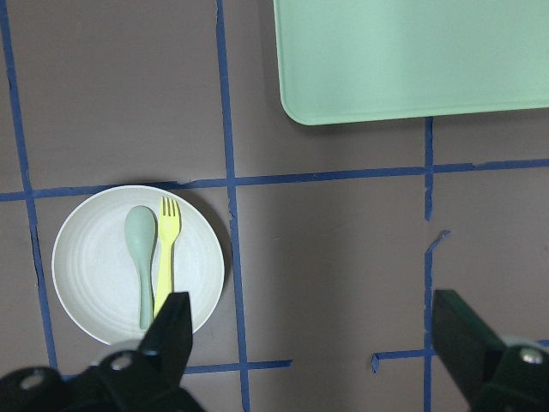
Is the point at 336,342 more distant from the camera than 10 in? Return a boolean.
true
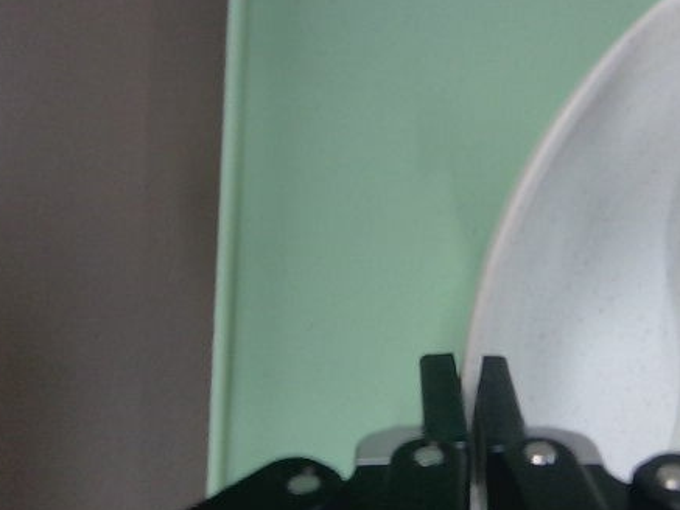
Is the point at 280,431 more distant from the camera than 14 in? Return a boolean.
false
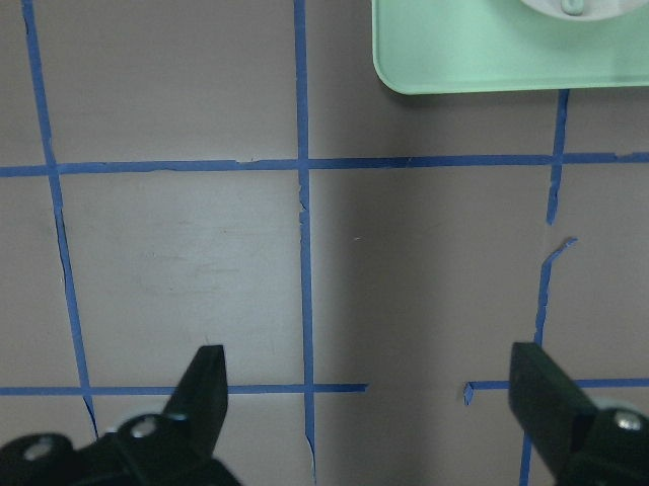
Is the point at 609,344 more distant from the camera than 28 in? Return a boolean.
false
